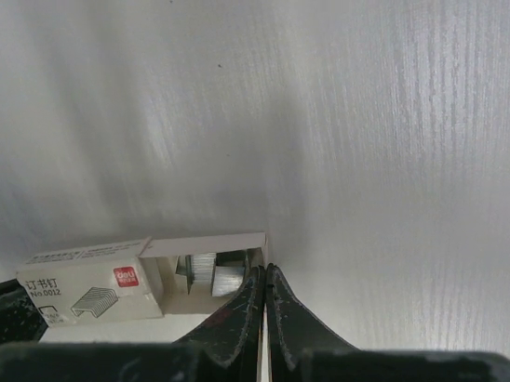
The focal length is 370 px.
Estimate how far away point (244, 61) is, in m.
0.121
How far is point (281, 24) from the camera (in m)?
0.115
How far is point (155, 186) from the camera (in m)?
0.145
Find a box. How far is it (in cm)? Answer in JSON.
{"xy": [125, 281], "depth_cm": 13.9}
